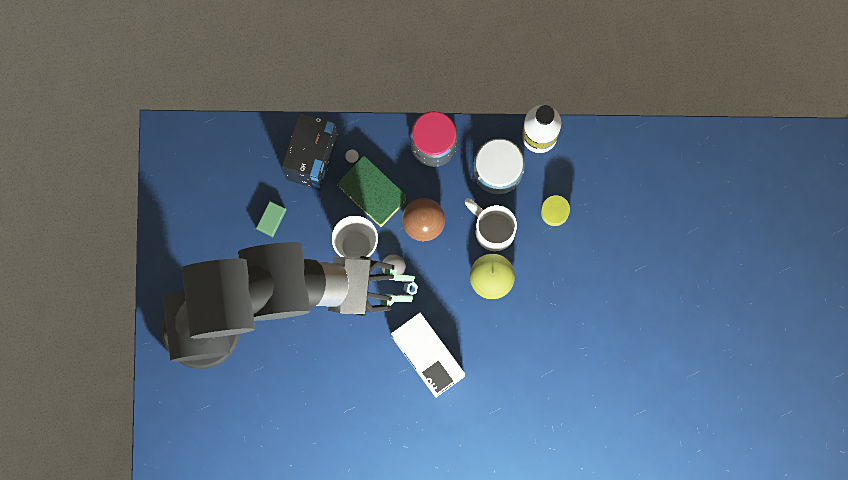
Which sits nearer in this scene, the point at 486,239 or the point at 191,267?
the point at 191,267

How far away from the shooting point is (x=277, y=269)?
4.545 metres

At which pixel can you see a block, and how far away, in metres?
(271,218), 5.005 metres

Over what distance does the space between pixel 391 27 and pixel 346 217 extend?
103.1 cm

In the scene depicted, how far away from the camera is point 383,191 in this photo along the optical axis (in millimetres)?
5002

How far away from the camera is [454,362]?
193.77 inches

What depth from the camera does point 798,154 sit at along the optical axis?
5041mm

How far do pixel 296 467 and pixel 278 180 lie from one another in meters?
0.482

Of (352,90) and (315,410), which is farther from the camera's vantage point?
(352,90)

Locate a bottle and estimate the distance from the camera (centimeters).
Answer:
(541, 128), 486.5 centimeters

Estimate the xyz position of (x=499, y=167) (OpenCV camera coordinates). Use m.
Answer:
(0.124, -0.120, 4.942)

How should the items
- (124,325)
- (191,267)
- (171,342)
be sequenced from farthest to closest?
(124,325) > (171,342) > (191,267)

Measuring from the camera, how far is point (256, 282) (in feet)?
14.836

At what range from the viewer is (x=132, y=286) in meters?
5.814

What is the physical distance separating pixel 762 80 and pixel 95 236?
1.336 metres

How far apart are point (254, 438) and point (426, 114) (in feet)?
2.008

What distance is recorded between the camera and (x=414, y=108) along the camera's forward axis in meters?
5.853

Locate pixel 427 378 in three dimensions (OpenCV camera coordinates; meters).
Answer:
(0.006, 0.227, 4.919)

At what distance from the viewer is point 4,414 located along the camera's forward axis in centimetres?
578.7
